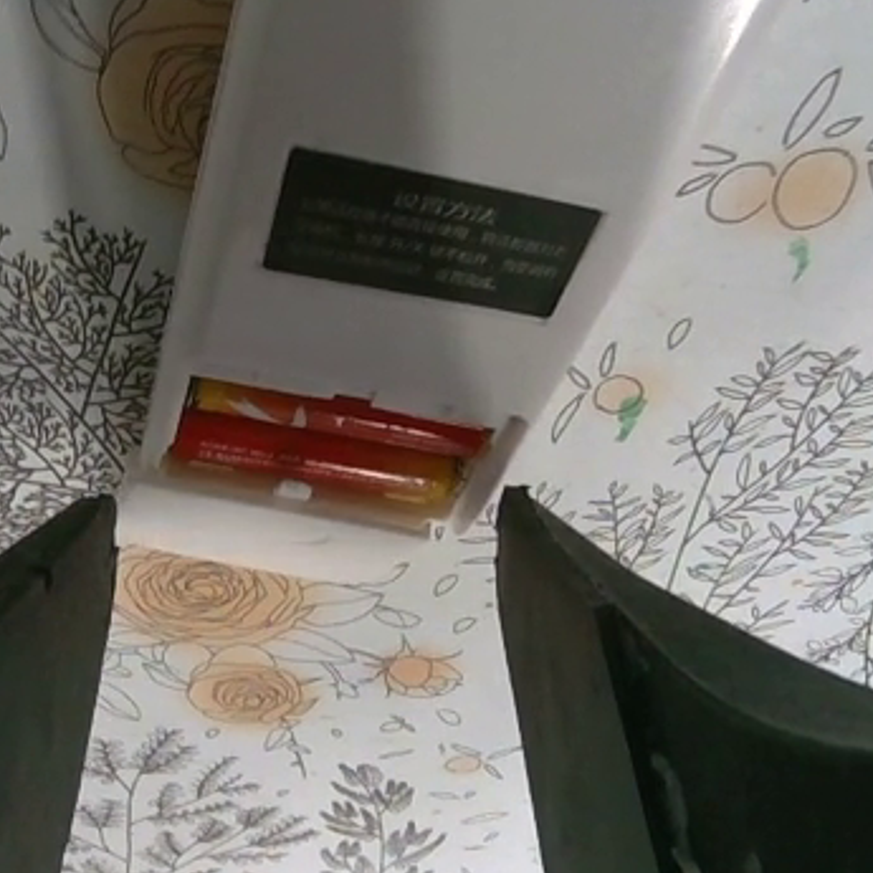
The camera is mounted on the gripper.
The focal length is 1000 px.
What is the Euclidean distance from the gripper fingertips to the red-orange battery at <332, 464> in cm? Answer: 0.9 centimetres
